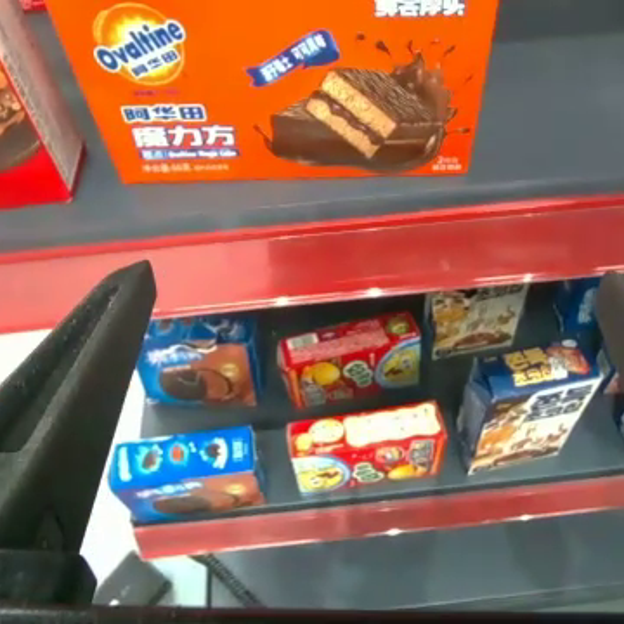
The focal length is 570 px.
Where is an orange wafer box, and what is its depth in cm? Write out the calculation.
Pixel: (278, 87)
Edge pixels: (84, 91), (482, 91)
Apparent size = 482 − 84 = 398 px
Actual size ≈ 16.8 cm
Depth = focal length × actual size ÷ apparent size = 570 × 16.8 ÷ 398 = 24.1 cm
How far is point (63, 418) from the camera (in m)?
0.084
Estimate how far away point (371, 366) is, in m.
0.606
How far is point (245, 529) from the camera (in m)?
0.578
